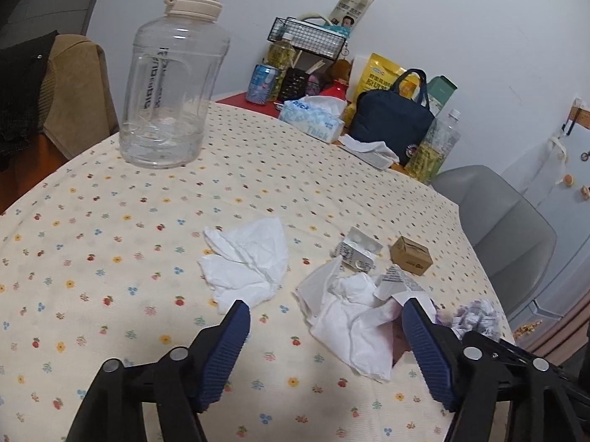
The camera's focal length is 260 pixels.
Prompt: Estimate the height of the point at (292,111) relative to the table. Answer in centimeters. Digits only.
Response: 3.9

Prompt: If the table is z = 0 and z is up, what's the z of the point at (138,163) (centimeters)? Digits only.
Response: 0.0

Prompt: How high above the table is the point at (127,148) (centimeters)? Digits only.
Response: 1.9

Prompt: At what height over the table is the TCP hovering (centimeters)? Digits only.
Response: 6.5

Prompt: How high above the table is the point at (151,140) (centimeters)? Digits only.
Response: 3.3

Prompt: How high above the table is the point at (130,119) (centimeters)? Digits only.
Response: 5.4

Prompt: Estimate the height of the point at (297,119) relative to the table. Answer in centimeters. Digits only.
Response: 2.8

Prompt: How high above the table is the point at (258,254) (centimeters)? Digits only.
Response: 1.5

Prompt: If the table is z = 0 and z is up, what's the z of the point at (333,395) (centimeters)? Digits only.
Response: 0.0

